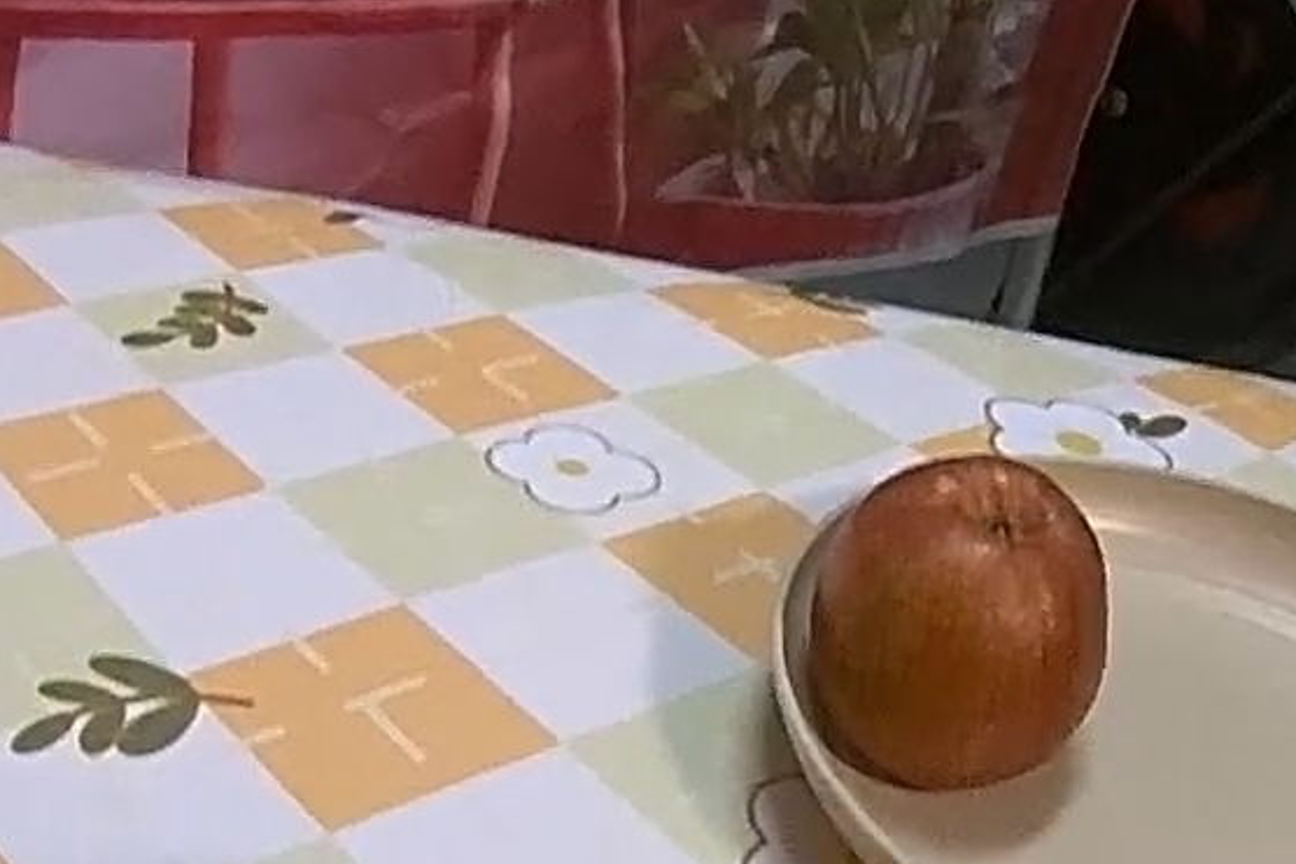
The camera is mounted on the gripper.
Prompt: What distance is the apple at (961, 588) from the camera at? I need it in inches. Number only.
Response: 12.7

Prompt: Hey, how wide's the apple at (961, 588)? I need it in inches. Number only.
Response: 2.3

